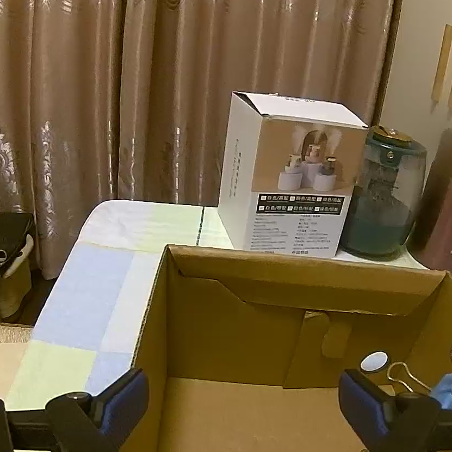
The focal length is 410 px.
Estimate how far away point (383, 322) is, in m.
0.302
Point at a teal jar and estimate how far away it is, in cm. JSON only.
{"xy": [387, 192], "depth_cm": 48.6}
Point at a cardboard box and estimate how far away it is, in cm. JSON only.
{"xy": [293, 153], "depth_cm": 42.8}
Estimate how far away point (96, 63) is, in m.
1.159
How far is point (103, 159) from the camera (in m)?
1.338
